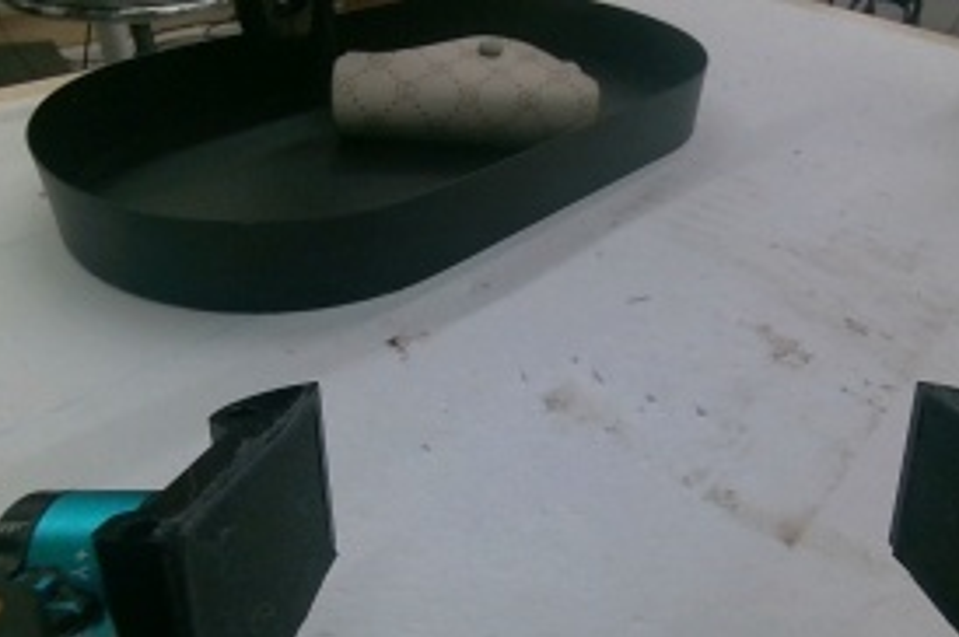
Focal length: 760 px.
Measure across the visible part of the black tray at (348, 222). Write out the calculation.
Real size ≈ 24.6 cm
Edge pixels: (58, 217), (696, 86)
Size in the image = √((696 - 58)² + (217 - 86)²) = 651 px
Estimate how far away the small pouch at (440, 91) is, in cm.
30.7
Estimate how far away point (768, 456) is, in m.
0.199
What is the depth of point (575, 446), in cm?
19.6
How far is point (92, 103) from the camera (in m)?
0.269
